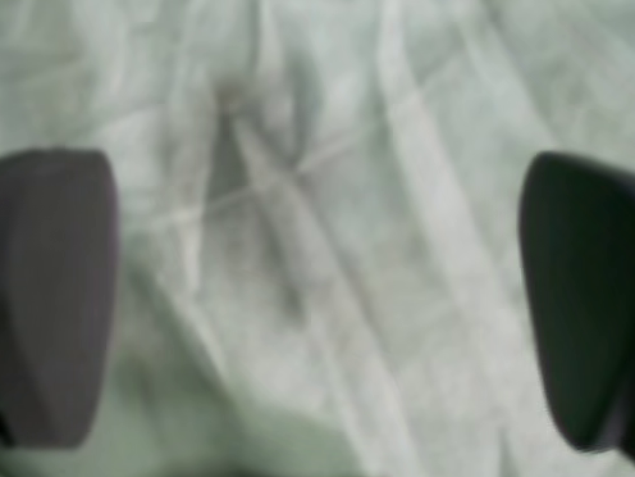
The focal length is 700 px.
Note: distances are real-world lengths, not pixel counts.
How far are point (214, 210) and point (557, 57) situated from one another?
0.10m

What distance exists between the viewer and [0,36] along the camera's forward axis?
0.19 metres

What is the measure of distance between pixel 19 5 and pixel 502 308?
15.1 cm

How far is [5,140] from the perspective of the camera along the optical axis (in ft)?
0.62

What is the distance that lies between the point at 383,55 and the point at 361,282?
2.36 inches

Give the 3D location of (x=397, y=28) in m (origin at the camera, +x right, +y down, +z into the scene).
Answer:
(0.021, -0.055, 0.186)

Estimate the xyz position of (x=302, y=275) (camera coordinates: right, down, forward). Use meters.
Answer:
(-0.004, 0.009, 0.181)

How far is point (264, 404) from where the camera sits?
0.18m

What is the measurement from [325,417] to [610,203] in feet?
0.37

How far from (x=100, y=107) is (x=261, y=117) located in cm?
4.3

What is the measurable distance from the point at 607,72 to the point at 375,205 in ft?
0.23

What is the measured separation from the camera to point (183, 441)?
7.10 inches

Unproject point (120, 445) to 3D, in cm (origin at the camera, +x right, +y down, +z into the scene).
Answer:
(-5.1, 5.3, 18.1)

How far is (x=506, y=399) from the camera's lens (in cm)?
17.8

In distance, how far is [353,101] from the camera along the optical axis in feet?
0.60

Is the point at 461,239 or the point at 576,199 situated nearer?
the point at 576,199

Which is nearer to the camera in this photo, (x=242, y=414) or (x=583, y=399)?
(x=583, y=399)

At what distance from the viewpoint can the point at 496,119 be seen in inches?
7.21

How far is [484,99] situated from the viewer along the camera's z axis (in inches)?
7.23

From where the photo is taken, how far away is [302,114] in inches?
7.25

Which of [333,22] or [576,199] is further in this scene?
[333,22]
